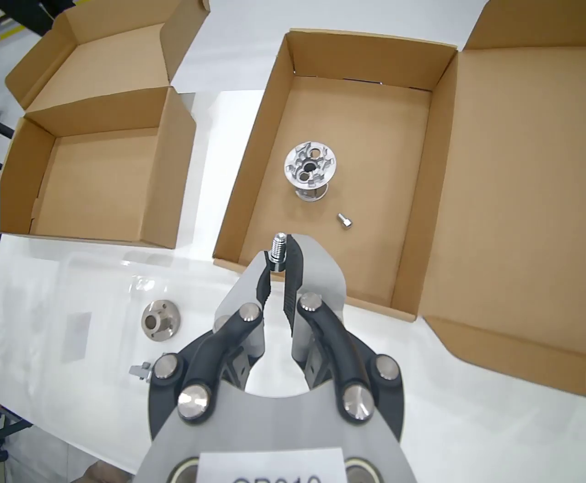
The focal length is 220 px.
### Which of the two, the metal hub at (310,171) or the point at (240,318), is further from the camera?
The metal hub at (310,171), I'd say.

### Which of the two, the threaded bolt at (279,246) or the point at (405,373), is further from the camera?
The point at (405,373), I'd say.

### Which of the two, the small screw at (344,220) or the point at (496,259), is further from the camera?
The small screw at (344,220), I'd say.

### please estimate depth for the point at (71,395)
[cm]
Close to 30 cm.

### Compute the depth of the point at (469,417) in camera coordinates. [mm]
Its depth is about 232 mm.

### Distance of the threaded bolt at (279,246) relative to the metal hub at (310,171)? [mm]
Straight line: 156 mm.

